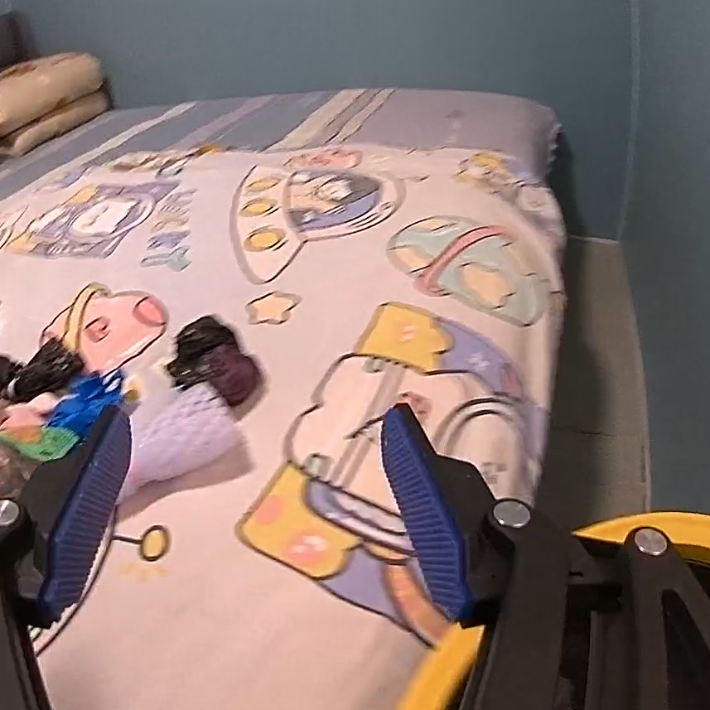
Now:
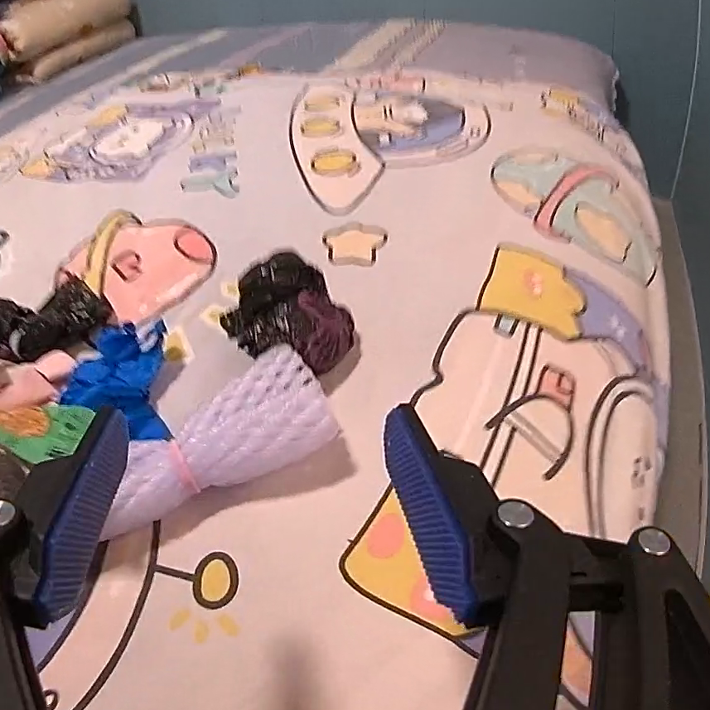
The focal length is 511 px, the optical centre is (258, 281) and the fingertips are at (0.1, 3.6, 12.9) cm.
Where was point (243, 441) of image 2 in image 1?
[173, 449]
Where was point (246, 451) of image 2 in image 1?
[175, 456]
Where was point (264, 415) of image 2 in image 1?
[188, 431]
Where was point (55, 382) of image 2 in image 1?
[43, 415]
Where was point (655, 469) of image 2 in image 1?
[519, 472]
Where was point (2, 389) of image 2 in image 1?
[3, 422]
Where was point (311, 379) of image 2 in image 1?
[222, 405]
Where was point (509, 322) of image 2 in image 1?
[380, 362]
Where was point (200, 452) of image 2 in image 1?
[144, 457]
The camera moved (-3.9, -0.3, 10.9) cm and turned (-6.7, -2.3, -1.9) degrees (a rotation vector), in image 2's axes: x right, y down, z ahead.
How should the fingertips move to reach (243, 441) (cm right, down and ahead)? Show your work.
Match in image 1: (173, 449)
Lens distortion: too large to triangulate
Depth by eye ≈ 21.7 cm
Right of the camera ≈ -0.7 cm
Down from the camera ≈ 7.0 cm
From the fingertips = (right, down, depth) − fingertips = (-0.7, 7.0, 21.7) − (0.1, 3.6, 12.9) = (-0.8, 3.4, 8.8) cm
Between the fingers? no
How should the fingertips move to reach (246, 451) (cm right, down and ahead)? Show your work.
Match in image 1: (175, 456)
Lens distortion: too large to triangulate
Depth by eye ≈ 21.6 cm
Right of the camera ≈ -0.5 cm
Down from the camera ≈ 7.5 cm
From the fingertips = (right, down, depth) − fingertips = (-0.5, 7.5, 21.6) − (0.1, 3.6, 12.9) = (-0.6, 3.9, 8.7) cm
Between the fingers? no
